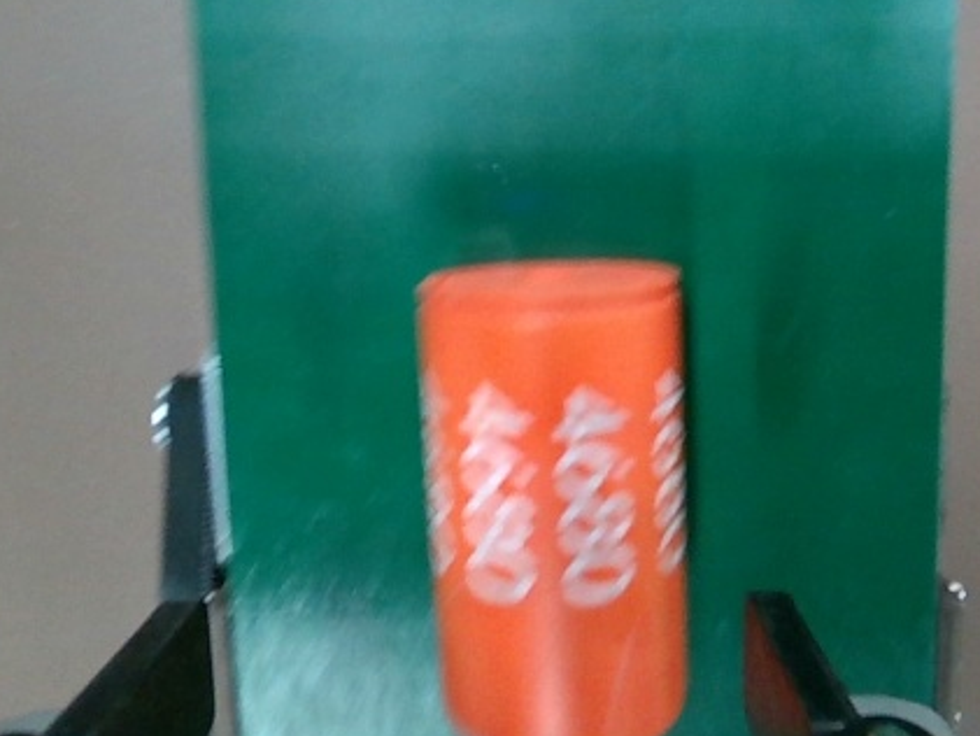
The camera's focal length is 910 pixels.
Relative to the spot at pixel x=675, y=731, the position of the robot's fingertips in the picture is higher.
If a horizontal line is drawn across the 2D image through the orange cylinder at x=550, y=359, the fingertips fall below it.
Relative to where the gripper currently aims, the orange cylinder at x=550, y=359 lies 1cm to the right and 5cm up.
